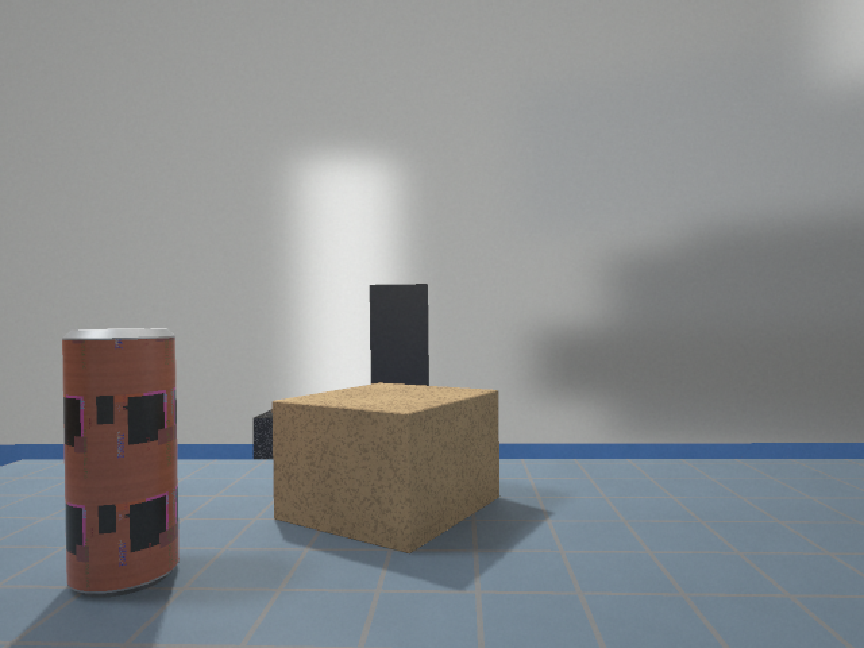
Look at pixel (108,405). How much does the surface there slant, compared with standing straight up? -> 0 deg
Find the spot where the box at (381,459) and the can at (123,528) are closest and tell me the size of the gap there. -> 76 mm
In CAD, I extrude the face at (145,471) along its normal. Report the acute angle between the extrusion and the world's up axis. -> 90 deg
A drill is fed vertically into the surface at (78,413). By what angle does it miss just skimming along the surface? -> 0 deg
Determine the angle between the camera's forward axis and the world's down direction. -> 90 deg
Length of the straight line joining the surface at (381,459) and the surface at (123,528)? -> 138 mm
